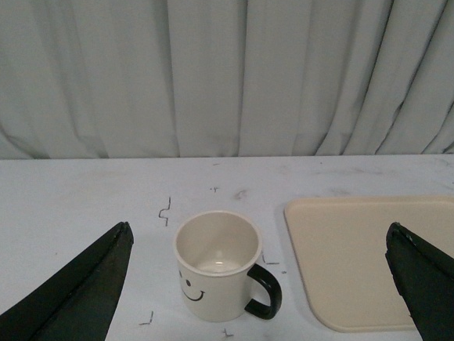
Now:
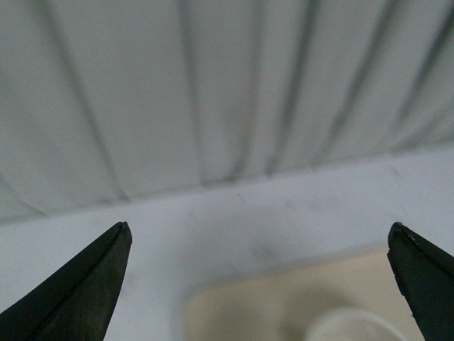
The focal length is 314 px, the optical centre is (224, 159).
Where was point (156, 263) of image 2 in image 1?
[262, 187]
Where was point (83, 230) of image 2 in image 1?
[209, 166]
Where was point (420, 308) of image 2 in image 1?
on the gripper
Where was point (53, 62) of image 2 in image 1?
[237, 37]
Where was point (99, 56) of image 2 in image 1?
[263, 35]
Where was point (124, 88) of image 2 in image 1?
[269, 58]
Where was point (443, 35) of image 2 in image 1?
out of view
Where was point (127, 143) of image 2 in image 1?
[257, 99]
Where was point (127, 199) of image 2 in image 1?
[240, 152]
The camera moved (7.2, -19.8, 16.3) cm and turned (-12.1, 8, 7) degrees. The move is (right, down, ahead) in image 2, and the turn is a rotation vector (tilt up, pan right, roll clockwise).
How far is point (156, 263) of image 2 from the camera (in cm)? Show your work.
Same point in image 1: (262, 187)
Lens distortion: small
Without the rotation = (262, 187) rotated by (12.1, -8, -7) degrees = (217, 118)
Shift in y = 118 - 263 = -145 px
Pixels from centre = 118 - 159 = -41 px
Depth = (focal length · move down - pixels from centre · move ahead) / shift = (314 · (-19.8) - (-41) · 16.3) / (-145) = (-6217.2 - (-668.3)) / (-145) = -5548.9 / (-145) = 38.3 cm
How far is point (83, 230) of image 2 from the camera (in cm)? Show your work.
Same point in image 1: (209, 166)
Lens distortion: small
Without the rotation = (209, 166) rotated by (12.1, -8, -7) degrees = (161, 103)
Shift in y = 103 - 230 = -127 px
Pixels from centre = 103 - 159 = -56 px
Depth = (focal length · move down - pixels from centre · move ahead) / shift = (314 · (-19.8) - (-56) · 16.3) / (-127) = (-6217.2 - (-912.8)) / (-127) = -5304.4 / (-127) = 41.8 cm
